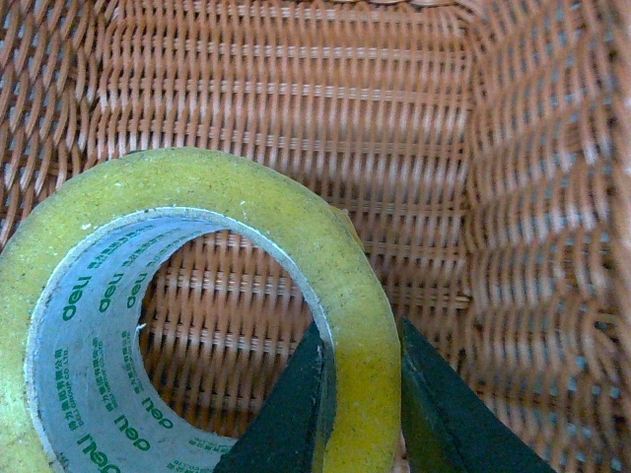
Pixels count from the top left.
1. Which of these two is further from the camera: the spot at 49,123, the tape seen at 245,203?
the spot at 49,123
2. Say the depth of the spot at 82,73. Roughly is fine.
roughly 0.17 m
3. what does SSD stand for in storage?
Solid-state drive
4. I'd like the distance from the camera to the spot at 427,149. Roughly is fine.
roughly 0.17 m
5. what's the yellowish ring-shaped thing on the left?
It's a roll of packing tape.
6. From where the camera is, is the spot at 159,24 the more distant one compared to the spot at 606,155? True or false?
true
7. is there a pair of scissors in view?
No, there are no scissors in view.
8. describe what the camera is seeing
A close-up of a yellowish roll of tape with green printing on its inner core, with dark gripper fingers at its rim and brown wicker weave behind it.
